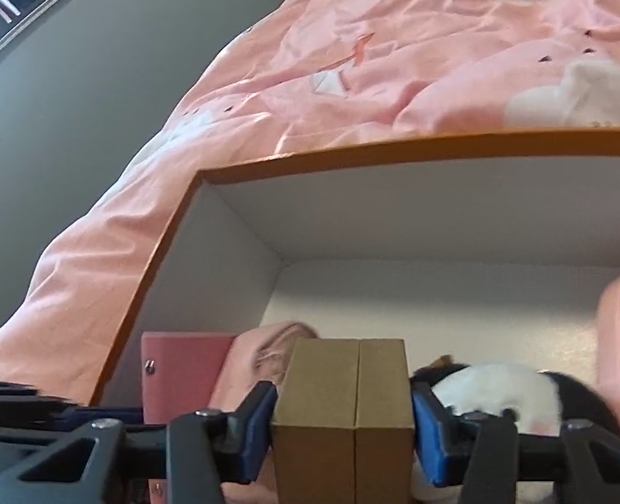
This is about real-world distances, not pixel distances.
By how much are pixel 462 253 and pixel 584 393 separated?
0.135 metres

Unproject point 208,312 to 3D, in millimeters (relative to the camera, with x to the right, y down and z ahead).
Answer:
(-70, 41, 322)

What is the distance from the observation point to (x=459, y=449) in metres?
0.087

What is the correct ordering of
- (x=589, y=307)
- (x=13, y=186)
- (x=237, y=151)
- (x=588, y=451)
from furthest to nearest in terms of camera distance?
(x=13, y=186) → (x=237, y=151) → (x=589, y=307) → (x=588, y=451)

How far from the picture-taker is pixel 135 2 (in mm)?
1503

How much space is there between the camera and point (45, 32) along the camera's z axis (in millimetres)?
1275

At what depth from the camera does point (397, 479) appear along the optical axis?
11.4 cm

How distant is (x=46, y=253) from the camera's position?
1.301 ft

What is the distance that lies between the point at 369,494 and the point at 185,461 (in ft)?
0.211

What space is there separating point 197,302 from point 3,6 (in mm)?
2199

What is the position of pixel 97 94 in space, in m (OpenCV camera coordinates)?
(-0.727, -0.539, 1.445)

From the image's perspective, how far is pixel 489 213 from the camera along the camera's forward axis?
0.249 meters

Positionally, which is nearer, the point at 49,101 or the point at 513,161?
the point at 513,161

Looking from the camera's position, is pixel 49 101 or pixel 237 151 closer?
pixel 237 151

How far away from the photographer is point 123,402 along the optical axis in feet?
0.850

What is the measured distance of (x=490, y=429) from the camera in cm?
8.4

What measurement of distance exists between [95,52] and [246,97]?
1.208 metres
